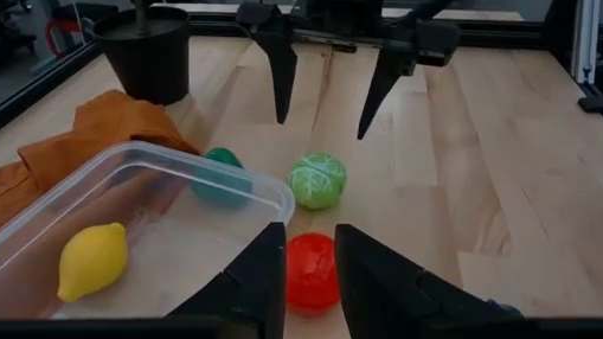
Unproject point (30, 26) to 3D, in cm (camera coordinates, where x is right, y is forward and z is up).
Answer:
(-216.0, 291.4, 113.9)

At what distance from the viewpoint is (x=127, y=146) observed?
1.010ft

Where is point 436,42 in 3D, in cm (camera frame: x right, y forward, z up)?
(10.0, 29.4, 9.5)

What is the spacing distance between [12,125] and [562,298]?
0.60m

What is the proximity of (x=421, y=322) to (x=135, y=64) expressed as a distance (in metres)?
0.47

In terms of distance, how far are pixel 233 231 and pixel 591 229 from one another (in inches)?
11.94

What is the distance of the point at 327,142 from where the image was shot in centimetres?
43.2

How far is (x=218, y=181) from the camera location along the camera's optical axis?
289 mm

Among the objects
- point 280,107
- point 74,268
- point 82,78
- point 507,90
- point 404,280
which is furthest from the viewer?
point 82,78

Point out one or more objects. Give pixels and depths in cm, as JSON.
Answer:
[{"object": "yellow toy lemon", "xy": [92, 258], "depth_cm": 25.8}]

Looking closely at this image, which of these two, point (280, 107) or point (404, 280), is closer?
point (404, 280)

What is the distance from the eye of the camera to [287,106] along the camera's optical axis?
347 millimetres

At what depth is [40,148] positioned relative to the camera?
1.117 feet

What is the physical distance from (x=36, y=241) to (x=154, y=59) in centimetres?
26.6

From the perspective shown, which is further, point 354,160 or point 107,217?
point 354,160

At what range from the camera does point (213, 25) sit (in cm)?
68.7

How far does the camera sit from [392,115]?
0.48 meters

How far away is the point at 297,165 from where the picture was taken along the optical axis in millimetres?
341
